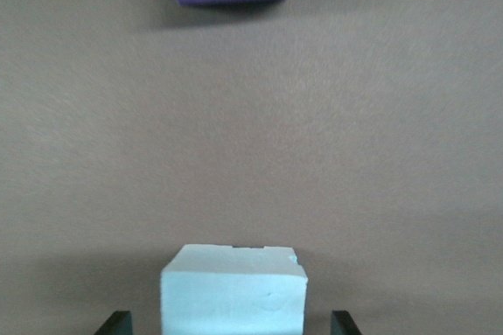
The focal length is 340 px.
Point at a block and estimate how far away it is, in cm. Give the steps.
Pixel: (234, 302)
Edges: (162, 326), (301, 329)
Size in pixels = sqrt((301 - 162)^2 + (329 - 326)^2) = 139 px
Actual size ≈ 6.2 cm
Distance = focal length * actual size / size in pixels = 340 * 6.2 / 139 = 15.2 cm
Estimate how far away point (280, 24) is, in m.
0.196
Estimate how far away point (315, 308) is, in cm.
21.0
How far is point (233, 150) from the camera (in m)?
0.202
